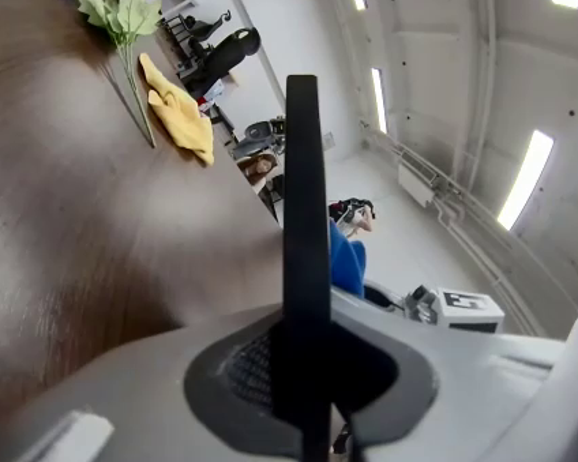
[INFO] farther-by the spot at (248, 146) vs the spot at (205, 181): 2.4 m
[INFO] greater camera distance (the spot at (427, 271), the spot at (109, 222)): The spot at (427, 271)
[INFO] the spot at (443, 166) depth (from camera): 3.1 m
[INFO] camera depth of the spot at (435, 225): 3.3 m
[INFO] est. distance the spot at (427, 271) to the spot at (443, 166): 1.9 m
[INFO] the spot at (109, 222) ↔ the spot at (248, 146) distance: 2.9 m
